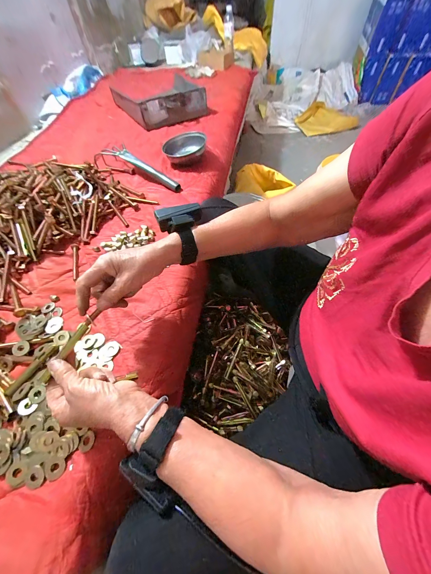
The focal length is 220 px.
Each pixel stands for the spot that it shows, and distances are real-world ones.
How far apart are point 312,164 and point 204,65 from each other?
108.9 cm

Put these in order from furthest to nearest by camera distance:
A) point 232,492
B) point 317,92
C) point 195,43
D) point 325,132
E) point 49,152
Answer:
1. point 317,92
2. point 325,132
3. point 195,43
4. point 49,152
5. point 232,492

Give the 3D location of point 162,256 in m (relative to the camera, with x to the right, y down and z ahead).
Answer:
(-0.076, -0.044, 0.315)

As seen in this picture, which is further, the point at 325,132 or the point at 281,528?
the point at 325,132

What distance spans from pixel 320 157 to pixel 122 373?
2.228 meters

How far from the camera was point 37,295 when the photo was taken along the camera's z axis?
44.2 centimetres

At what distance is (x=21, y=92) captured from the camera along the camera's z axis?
0.880 meters

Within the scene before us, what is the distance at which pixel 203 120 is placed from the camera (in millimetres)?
916

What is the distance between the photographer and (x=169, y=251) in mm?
317

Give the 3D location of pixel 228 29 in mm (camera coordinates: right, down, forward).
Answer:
(99, -1976, 1681)

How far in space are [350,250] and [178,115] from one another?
0.964 meters

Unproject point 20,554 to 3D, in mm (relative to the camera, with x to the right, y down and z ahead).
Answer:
(-219, 300, 246)

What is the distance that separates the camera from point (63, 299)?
427mm

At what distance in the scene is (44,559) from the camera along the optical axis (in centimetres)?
24.2

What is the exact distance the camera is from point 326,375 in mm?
273

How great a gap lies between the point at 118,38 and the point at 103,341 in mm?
2138

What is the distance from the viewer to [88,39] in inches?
44.15

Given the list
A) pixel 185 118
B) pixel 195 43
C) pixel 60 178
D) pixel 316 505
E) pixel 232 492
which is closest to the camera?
pixel 316 505

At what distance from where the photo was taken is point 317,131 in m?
1.848

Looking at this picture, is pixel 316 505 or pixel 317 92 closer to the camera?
pixel 316 505

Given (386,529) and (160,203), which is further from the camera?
(160,203)

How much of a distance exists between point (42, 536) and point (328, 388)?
374mm

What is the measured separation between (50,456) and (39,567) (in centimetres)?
10.0
